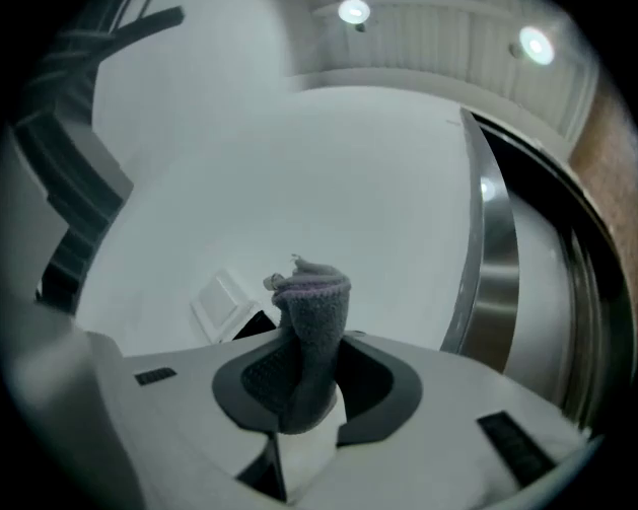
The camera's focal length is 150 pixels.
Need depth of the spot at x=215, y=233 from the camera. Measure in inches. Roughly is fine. Around 9 inches.
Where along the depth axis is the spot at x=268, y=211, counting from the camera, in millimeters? It's roughly 238 millimeters from the lens.
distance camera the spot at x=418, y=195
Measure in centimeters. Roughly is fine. 22 centimeters, roughly.
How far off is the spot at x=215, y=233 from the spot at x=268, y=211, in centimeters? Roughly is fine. Roughly 10 centimeters.
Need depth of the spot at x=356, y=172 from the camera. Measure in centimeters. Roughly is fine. I'd estimate 25 centimeters.
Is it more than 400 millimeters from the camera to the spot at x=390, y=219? No.
